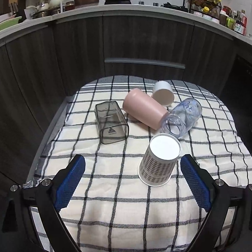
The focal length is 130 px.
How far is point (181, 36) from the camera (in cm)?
69.3
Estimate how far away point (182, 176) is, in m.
0.249
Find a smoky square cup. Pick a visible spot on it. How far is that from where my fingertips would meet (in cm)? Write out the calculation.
Where the fingertips would meet: at (132, 154), depth ≈ 13.1 cm
Smoky square cup: at (111, 123), depth ≈ 27.9 cm
Forward = object depth − fingertip depth = 27.9 − 13.1 = 14.8 cm
Right of the fingertips ≈ -4.6 cm
Down from the fingertips ≈ -2.9 cm
Distance = √(forward² + right² + down²) = √(14.8² + (-4.6)² + (-2.9)²) = 15.8 cm
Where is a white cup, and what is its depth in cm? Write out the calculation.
Pixel: (164, 96)
Edges: (154, 84), (173, 101)
Size in pixels = √((173 − 154)² + (101 − 84)²) = 25 px
Physical size ≈ 7.9 cm
Depth = focal length × physical size ÷ size in pixels = 130 × 7.9 ÷ 25 = 41.1 cm
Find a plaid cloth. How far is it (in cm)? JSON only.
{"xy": [113, 199], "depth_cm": 21.0}
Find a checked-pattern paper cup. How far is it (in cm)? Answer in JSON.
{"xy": [158, 162], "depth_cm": 18.6}
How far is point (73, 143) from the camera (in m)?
0.291
